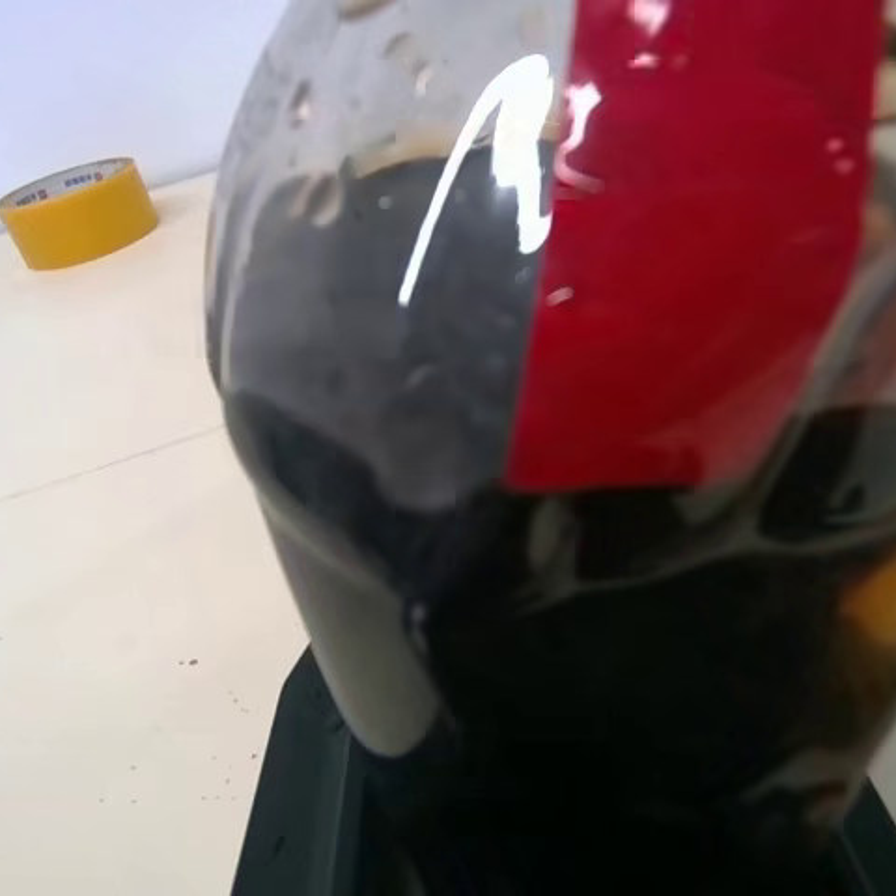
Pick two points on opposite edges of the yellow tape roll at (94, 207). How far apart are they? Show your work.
True size ≈ 7.9 cm
Opposite edges: (14, 240), (144, 188)
Apparent size = √((144 − 14)² + (240 − 188)²) = 140 px
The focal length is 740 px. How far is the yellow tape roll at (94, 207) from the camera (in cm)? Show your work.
Distance from the camera = focal length × true size ÷ apparent size = 740 × 7.9 ÷ 140 = 41.8 cm
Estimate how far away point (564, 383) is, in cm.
10.1
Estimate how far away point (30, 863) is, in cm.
13.7
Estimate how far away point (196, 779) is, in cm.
14.5
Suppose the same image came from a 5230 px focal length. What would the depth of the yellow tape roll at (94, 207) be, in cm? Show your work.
Distance from the camera = focal length × true size ÷ apparent size = 5230 × 7.9 ÷ 140 = 295.1 cm
